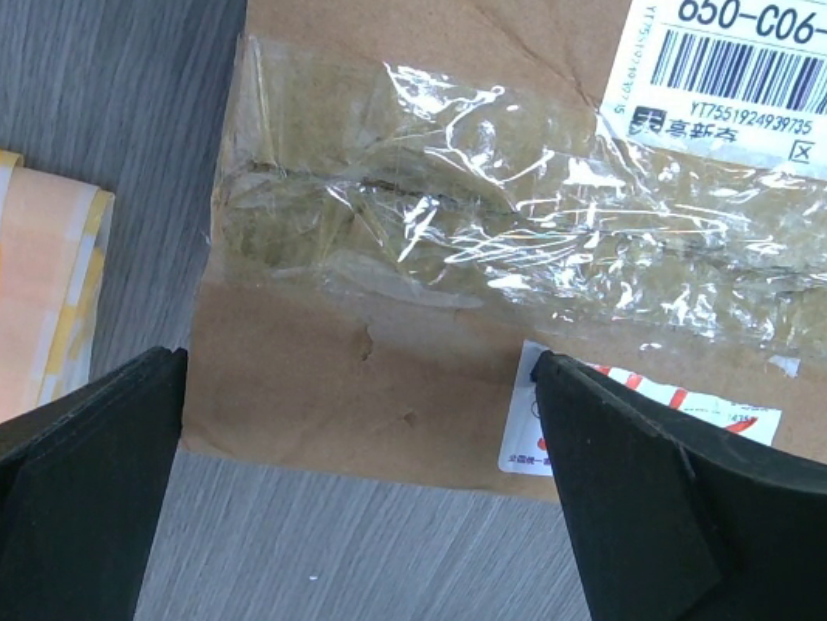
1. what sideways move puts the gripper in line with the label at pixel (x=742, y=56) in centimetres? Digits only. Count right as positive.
+7.8
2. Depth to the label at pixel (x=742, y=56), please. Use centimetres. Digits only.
12.1
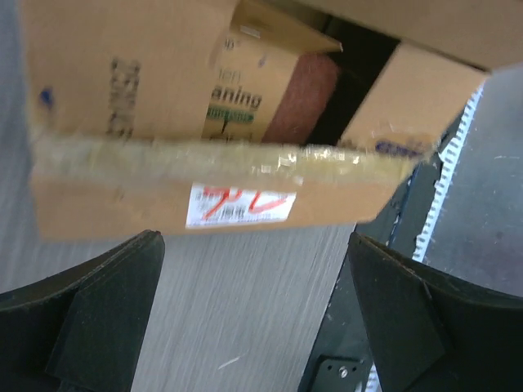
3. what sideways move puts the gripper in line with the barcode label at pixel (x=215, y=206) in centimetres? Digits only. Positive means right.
-2.6
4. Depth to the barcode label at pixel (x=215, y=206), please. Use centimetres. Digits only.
20.6
